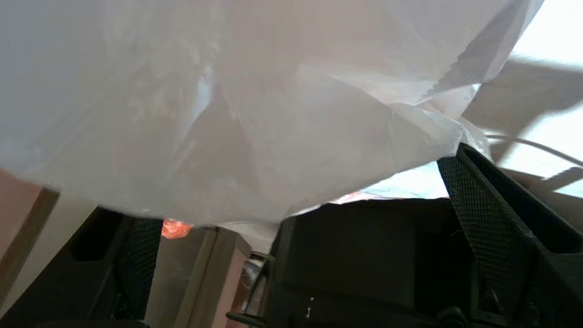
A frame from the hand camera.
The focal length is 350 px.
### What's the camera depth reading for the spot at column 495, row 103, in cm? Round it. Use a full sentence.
As far as I can tell, the spot at column 495, row 103 is 33 cm from the camera.

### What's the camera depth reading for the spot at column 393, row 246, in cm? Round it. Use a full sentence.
As far as I can tell, the spot at column 393, row 246 is 40 cm from the camera.

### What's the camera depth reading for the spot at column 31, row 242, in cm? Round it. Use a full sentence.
As far as I can tell, the spot at column 31, row 242 is 36 cm from the camera.

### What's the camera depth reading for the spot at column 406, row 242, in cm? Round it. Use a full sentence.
As far as I can tell, the spot at column 406, row 242 is 40 cm from the camera.

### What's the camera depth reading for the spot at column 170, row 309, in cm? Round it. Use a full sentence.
As far as I can tell, the spot at column 170, row 309 is 102 cm from the camera.

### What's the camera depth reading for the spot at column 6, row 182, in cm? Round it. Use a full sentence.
As far as I can tell, the spot at column 6, row 182 is 32 cm from the camera.

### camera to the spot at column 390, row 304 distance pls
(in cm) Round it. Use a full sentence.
In this image, the depth of the spot at column 390, row 304 is roughly 36 cm.

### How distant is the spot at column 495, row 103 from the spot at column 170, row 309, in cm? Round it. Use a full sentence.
The distance of the spot at column 170, row 309 from the spot at column 495, row 103 is about 101 cm.

